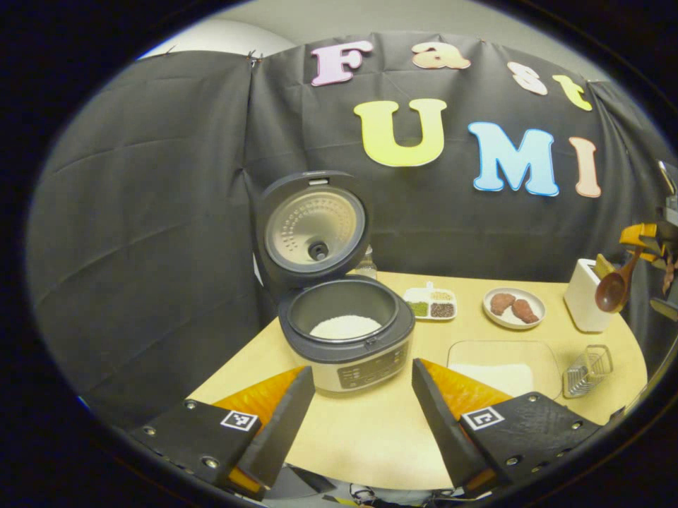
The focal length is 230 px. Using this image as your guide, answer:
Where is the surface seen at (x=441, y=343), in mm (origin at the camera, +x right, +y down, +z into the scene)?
(245, 251, 471)

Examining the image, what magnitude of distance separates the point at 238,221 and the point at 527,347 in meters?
1.140

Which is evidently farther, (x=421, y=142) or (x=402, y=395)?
(x=421, y=142)

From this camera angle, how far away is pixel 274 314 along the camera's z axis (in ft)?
3.679

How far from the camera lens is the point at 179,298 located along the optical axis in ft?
2.251

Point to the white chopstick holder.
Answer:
(585,303)

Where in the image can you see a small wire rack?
(587,370)

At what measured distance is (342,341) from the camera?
314mm

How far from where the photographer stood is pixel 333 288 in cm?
45.4

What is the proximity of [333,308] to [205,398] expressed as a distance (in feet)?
1.298

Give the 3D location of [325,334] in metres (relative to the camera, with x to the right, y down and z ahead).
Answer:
(-0.028, 0.177, 0.415)

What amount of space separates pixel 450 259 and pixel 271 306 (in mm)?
889

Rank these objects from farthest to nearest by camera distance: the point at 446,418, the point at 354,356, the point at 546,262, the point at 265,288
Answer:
the point at 265,288, the point at 546,262, the point at 354,356, the point at 446,418

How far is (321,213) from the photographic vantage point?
381 millimetres

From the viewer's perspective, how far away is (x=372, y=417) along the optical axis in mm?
304

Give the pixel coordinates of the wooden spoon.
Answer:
(611, 293)

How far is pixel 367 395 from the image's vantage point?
1.174 ft

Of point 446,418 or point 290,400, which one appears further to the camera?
point 290,400

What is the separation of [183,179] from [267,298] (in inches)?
29.53

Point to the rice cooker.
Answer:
[347,339]

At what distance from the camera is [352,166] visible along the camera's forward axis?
78.2 cm
